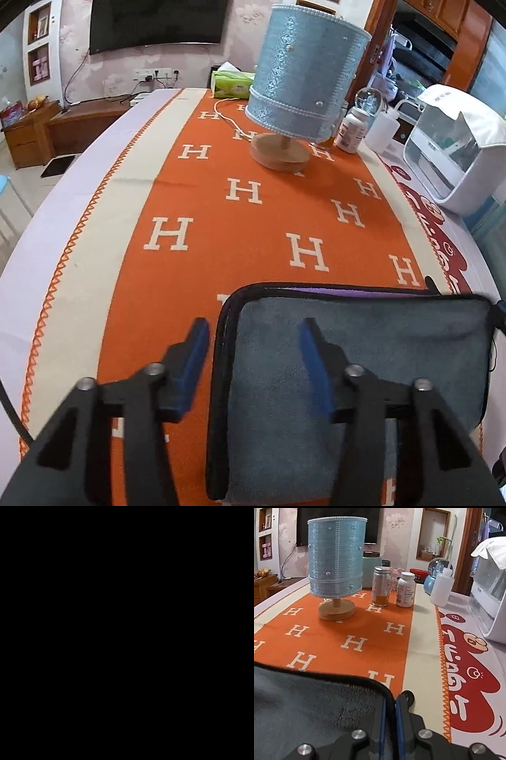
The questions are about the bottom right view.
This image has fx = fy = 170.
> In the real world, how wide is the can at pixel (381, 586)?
Edge to edge, the can at pixel (381, 586) spans 54 mm.
